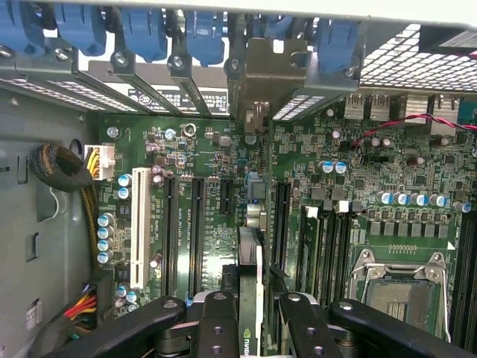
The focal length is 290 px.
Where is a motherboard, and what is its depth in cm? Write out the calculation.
Pixel: (363, 209)
Edge pixels: (100, 197), (461, 223)
Size in pixels = √((461 − 100)² + (223 − 197)²) = 362 px
Real size ≈ 27.3 cm
Depth = focal length × real size / size in pixels = 290 × 27.3 / 362 = 21.9 cm
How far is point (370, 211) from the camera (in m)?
0.22
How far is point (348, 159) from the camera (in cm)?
21.6
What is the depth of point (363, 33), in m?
0.10
